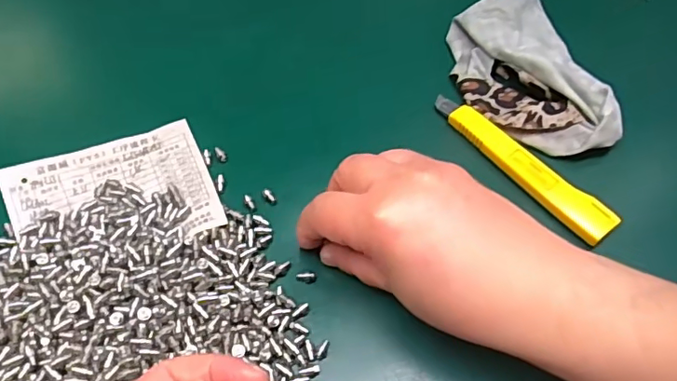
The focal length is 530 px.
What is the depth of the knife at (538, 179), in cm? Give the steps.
Edge pixels: (435, 98), (608, 234)
Physical span across the view ~ 12.8 cm
Apparent span = sqrt((608 - 435)**2 + (234 - 98)**2) = 220 px
Distance = focal length * physical span / apparent span = 530 * 12.8 / 220 = 30.8 cm
